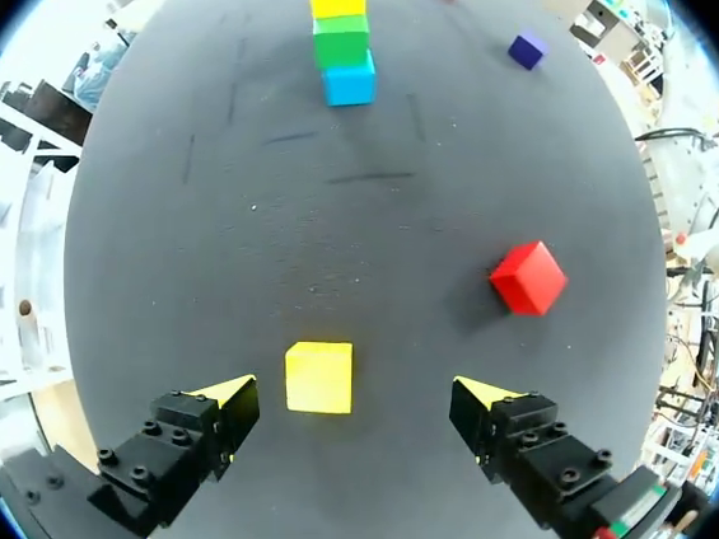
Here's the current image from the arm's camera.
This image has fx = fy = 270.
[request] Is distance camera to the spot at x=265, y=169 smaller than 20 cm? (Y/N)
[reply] Y
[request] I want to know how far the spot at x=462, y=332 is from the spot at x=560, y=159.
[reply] about 16.6 cm
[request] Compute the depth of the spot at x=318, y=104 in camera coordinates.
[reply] about 15.9 cm
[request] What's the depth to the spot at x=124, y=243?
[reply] about 14.7 cm
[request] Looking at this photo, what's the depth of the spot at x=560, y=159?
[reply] about 16.0 cm
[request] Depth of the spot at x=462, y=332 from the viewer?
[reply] about 14.8 cm
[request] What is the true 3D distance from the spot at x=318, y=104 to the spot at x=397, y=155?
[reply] about 6.7 cm
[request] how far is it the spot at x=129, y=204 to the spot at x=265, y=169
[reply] about 12.3 cm
